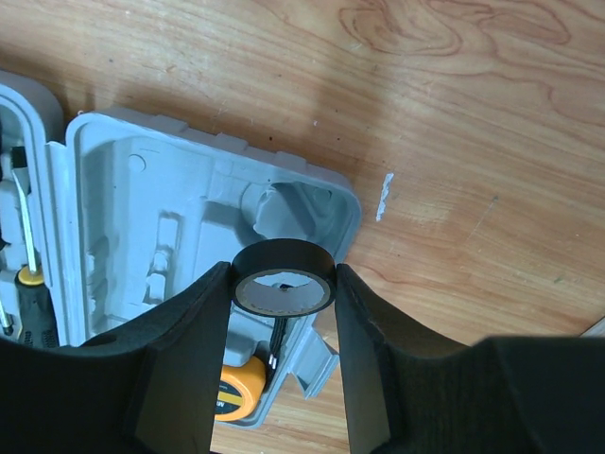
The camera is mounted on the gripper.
Distance from camera to the point at [272, 386]: does it exceed 15 cm?
yes
At what distance from the camera does the point at [555, 321] appear (cm)?
21.0 cm
Are the camera and the point at [416, 220] separated by more than 10 cm?
yes
Determine whether the point at [411, 285] or the point at [181, 326] is closer to the camera.
the point at [181, 326]
Of the point at [513, 323] and the point at [180, 153], which one is farther from the camera?
the point at [513, 323]
